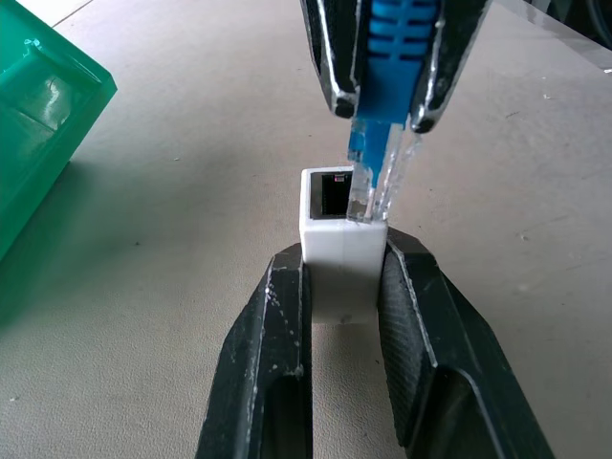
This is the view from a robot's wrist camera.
From the lens, the white coupler at [342, 235] is about 76 mm away.
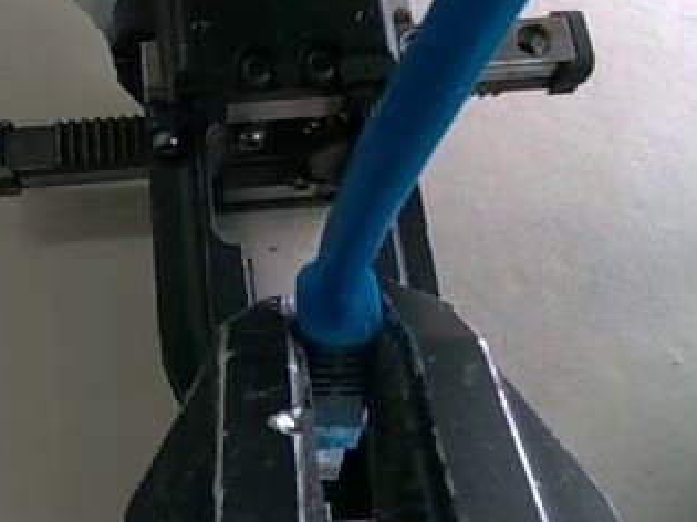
From the lens, the spot at pixel [585, 290] is about 185 mm away.
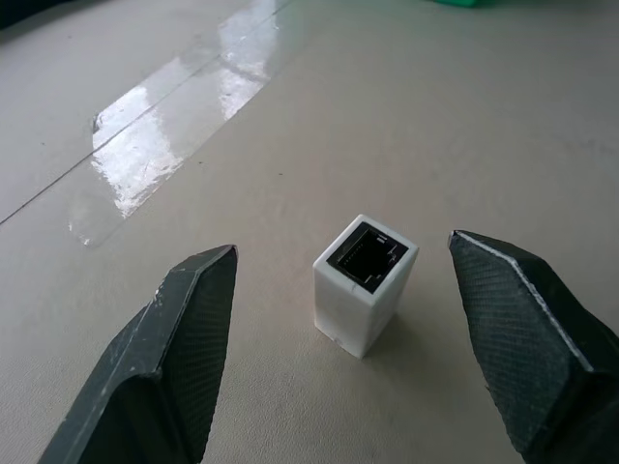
From the lens, the spot at pixel [163, 21] is about 231 mm away.
